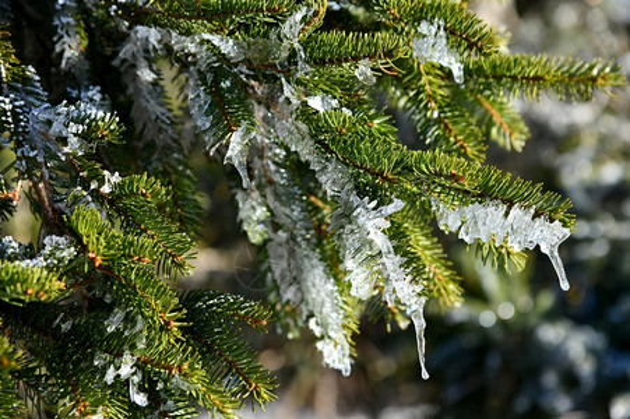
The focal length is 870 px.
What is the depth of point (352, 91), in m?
0.47
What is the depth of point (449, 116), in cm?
50.4
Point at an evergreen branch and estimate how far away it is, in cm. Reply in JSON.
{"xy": [435, 173], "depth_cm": 41.5}
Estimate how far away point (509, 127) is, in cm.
55.0
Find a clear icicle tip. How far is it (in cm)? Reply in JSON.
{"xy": [419, 333], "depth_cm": 44.1}
